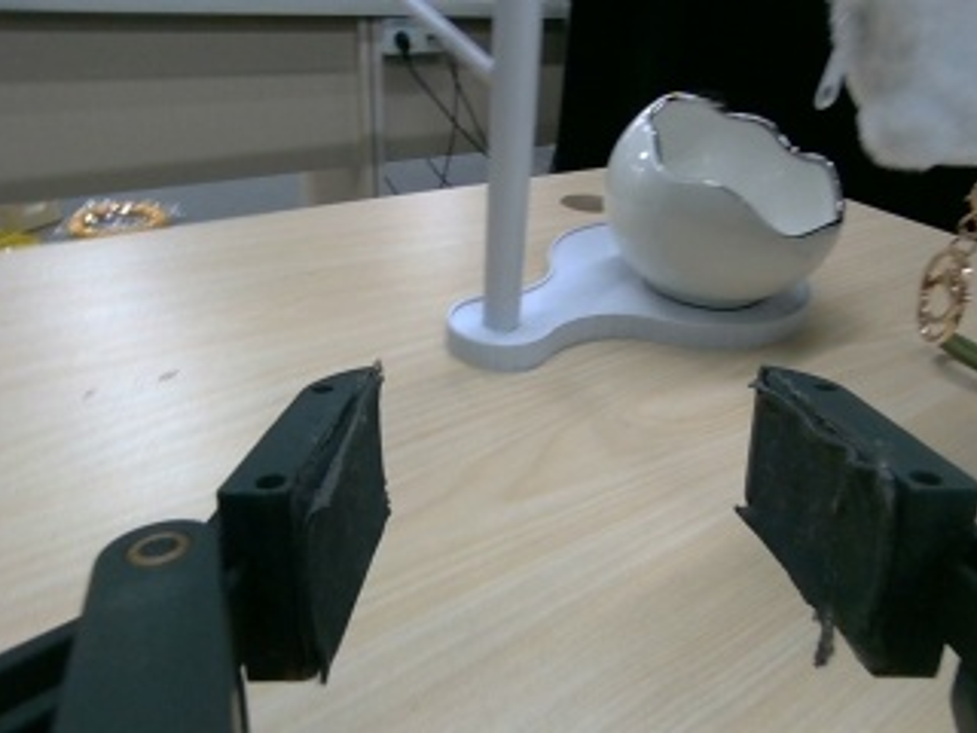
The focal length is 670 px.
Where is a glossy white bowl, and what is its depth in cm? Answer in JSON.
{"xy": [725, 203], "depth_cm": 32.6}
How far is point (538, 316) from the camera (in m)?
0.362
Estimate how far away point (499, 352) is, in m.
0.334
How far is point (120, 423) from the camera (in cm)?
28.2
